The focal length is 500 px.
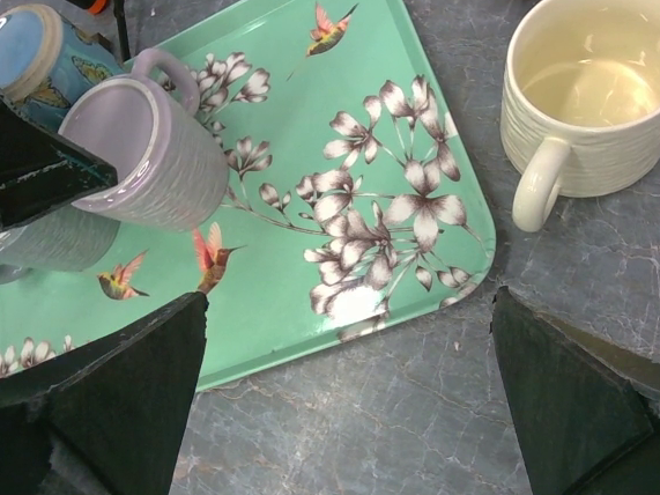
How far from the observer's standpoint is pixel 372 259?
34.8cm

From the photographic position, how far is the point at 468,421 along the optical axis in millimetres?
305

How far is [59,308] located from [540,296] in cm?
38.8

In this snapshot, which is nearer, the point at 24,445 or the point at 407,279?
the point at 24,445

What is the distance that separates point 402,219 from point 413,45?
0.132 metres

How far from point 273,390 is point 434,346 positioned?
118 mm

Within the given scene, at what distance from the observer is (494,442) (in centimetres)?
29.7

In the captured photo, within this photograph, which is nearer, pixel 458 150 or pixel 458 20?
pixel 458 150

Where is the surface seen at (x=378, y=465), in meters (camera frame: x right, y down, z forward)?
(0.031, 0.139, 0.318)

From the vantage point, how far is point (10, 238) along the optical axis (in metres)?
0.359

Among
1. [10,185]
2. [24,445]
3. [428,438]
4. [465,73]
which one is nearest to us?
[24,445]

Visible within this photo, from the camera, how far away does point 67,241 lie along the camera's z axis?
0.396 metres

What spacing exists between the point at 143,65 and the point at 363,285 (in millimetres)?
227

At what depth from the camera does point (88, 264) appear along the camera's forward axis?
0.432 meters

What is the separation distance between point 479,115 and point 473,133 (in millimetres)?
14

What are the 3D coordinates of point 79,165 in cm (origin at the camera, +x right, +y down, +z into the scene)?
(-14.5, -4.7, 29.5)

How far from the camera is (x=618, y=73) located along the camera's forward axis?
1.016 feet

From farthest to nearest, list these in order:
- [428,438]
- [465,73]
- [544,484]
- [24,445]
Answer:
[465,73]
[428,438]
[544,484]
[24,445]

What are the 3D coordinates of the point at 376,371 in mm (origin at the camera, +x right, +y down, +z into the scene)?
(31, 83, 333)

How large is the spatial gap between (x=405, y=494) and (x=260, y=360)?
0.429 feet

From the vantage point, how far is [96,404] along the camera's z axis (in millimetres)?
87

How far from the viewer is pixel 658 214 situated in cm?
29.4

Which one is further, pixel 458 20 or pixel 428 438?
pixel 458 20
